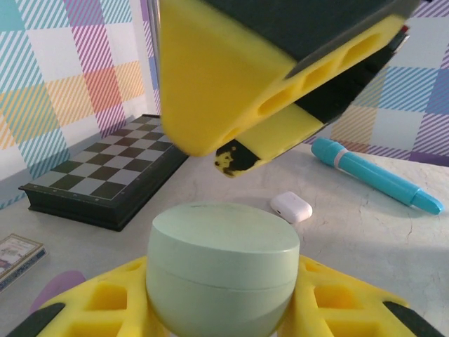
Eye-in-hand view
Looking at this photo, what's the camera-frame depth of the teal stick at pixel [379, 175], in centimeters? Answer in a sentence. The z-distance from the camera to the teal stick at pixel [379, 175] is 45.2 cm.
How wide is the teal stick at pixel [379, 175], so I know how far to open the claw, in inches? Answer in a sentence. The teal stick at pixel [379, 175] is approximately 1.4 in in width.
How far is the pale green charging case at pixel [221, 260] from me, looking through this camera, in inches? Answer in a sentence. From the lens, the pale green charging case at pixel [221, 260] is about 2.2 in away.
